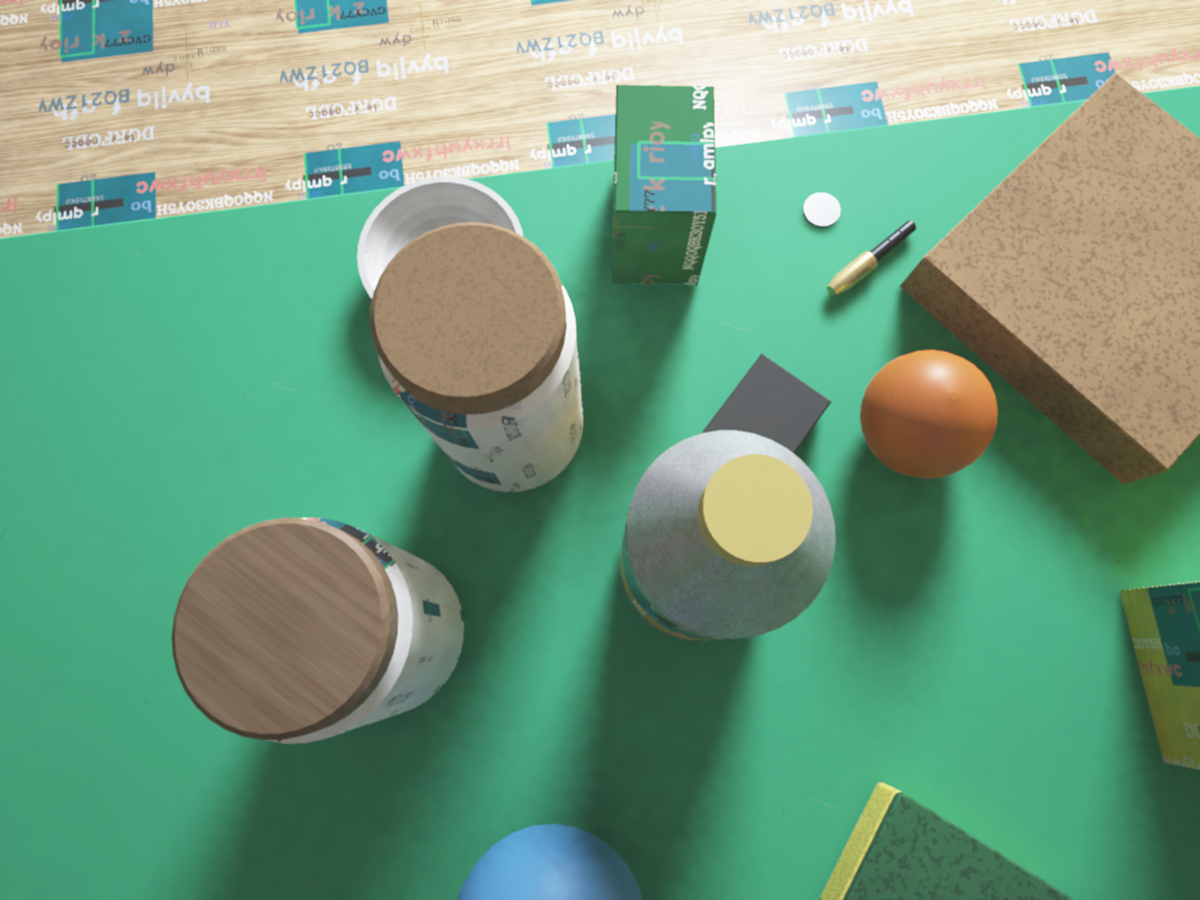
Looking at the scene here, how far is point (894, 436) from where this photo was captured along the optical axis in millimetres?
345

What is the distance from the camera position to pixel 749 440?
26.9 cm

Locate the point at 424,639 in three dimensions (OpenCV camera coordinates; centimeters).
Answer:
(-6.1, 6.6, 28.3)

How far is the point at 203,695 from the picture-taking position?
0.240m

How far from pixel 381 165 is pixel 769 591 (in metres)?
1.126

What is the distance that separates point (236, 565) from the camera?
249 millimetres

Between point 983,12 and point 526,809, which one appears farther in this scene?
point 983,12

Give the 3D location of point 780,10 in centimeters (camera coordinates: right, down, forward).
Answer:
(28.1, -68.4, 126.4)

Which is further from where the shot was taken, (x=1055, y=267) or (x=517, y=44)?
(x=517, y=44)

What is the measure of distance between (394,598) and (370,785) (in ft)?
0.467

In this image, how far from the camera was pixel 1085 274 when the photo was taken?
0.374 metres

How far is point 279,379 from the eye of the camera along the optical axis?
0.396m

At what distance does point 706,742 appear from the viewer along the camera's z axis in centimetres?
35.7

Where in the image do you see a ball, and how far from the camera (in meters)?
(928, 414), 0.336 meters

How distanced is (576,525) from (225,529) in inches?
6.45

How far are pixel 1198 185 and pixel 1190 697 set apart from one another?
0.236 metres

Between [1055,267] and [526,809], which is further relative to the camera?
[1055,267]

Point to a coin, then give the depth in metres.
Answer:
(821, 210), 0.415 metres

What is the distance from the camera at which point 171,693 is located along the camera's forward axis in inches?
14.25
